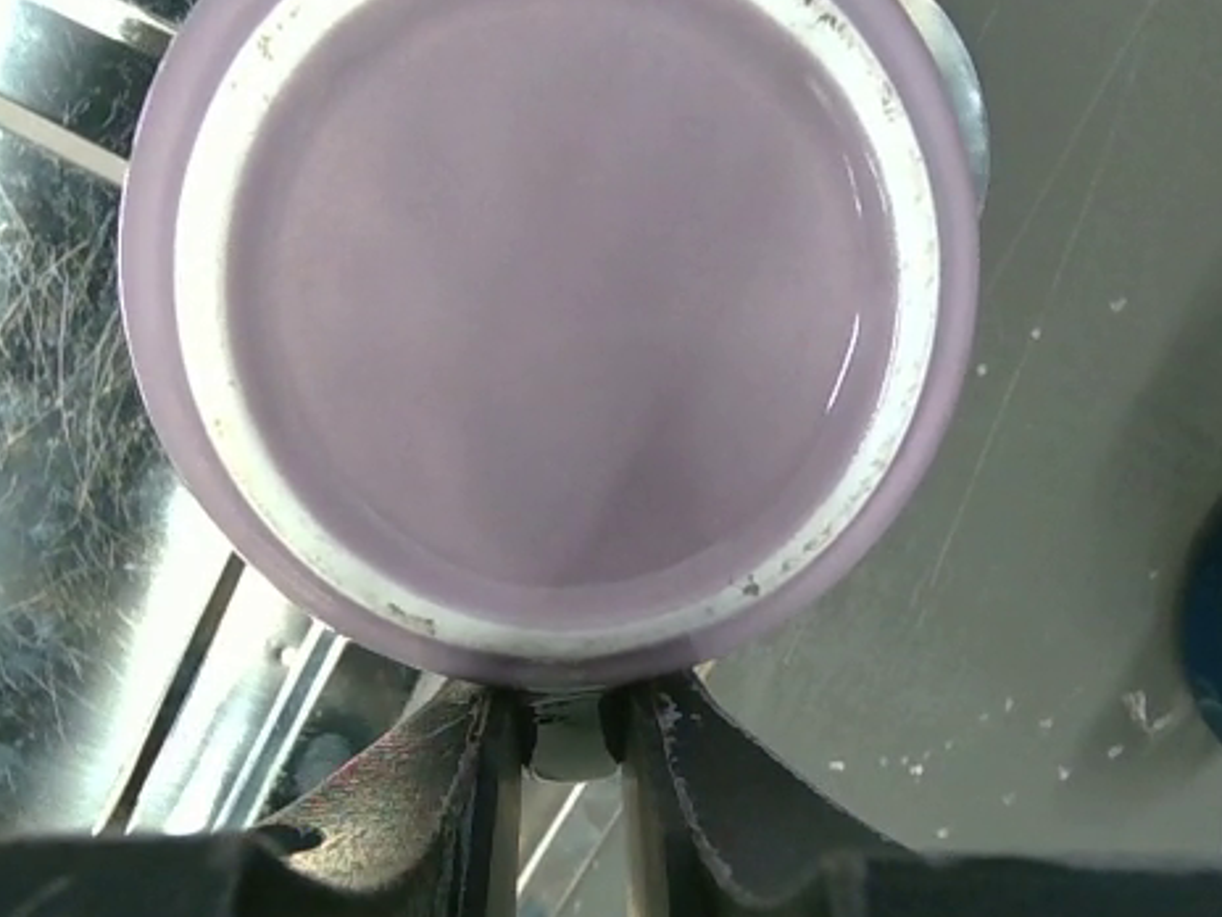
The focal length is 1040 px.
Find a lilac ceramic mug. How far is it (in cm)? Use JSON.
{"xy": [549, 214], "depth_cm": 9.6}
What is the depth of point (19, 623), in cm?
19.2
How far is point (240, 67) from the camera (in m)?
0.091
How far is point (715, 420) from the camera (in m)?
0.102
